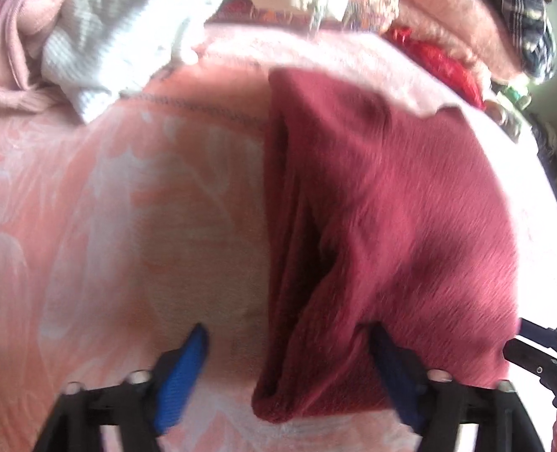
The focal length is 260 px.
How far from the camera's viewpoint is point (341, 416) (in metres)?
0.124

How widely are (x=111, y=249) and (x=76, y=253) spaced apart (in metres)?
0.028

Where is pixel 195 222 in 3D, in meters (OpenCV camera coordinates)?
(-0.054, -0.003, 0.163)

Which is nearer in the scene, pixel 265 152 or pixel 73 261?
pixel 73 261

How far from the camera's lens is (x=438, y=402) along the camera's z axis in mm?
49

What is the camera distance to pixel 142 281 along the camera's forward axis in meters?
0.138

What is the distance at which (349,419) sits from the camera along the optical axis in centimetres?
12.4

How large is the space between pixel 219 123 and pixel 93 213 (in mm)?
125

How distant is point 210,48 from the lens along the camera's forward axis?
0.872ft

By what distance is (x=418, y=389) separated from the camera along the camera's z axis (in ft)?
0.189

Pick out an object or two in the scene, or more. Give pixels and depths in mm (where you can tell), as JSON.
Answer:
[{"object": "pink blanket", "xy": [79, 244], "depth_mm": 136}, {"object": "dark red knit sweater", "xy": [393, 222]}]

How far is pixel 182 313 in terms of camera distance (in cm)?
13.5

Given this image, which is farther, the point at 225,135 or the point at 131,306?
the point at 225,135

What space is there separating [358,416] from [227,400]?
0.279 feet

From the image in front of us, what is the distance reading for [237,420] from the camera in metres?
0.113

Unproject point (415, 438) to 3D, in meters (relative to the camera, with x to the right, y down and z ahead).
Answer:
(0.103, 0.157, 0.121)

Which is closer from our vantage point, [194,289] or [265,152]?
[194,289]

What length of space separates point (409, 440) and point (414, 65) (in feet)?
2.093
